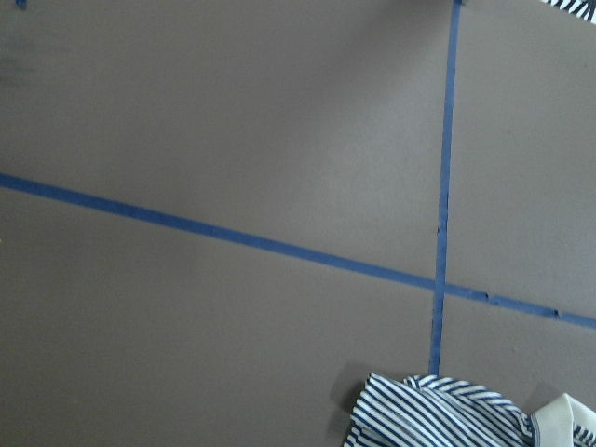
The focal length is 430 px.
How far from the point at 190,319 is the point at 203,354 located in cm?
2.7

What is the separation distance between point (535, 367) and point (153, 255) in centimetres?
33.8

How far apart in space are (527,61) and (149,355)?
502 millimetres

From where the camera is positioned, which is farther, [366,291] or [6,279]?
[366,291]

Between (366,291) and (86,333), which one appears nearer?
(86,333)

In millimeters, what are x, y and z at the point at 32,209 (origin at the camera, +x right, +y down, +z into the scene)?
(-190, -11, 308)

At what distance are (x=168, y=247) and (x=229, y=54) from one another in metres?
0.185

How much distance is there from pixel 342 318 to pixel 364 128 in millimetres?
177

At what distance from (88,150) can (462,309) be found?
1.093 feet

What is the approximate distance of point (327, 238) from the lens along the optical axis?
0.363 m

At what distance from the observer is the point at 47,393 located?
0.280 metres

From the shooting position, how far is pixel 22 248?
30.0 cm

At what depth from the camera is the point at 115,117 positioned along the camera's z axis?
0.344 metres

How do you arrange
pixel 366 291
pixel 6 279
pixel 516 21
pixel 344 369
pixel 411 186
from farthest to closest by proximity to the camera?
1. pixel 516 21
2. pixel 411 186
3. pixel 366 291
4. pixel 344 369
5. pixel 6 279

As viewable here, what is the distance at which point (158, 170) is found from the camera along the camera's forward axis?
34.2 cm

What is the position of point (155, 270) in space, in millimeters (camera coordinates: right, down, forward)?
(-106, 33, 320)

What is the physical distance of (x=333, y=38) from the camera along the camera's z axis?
42.7 centimetres

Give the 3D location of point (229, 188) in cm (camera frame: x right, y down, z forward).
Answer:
(-5.6, -3.1, 35.4)

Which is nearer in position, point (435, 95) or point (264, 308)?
point (264, 308)

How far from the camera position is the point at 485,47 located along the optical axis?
0.485 metres

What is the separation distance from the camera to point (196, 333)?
12.43 inches

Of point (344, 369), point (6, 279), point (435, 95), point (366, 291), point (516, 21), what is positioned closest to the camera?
point (6, 279)

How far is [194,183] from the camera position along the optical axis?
0.347 meters
